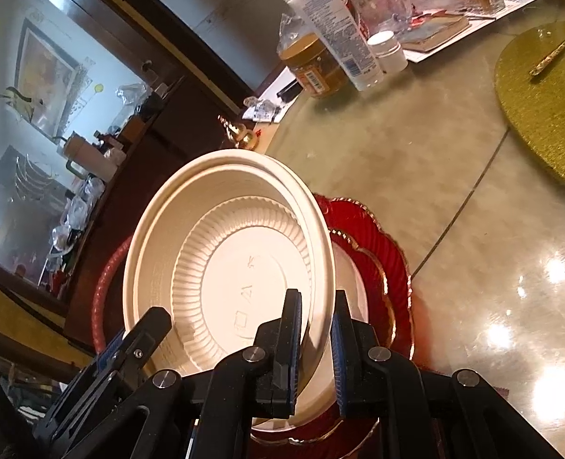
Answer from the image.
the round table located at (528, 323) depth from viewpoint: 5 inches
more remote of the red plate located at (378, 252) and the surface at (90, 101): the surface at (90, 101)
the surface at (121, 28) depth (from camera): 40 inches
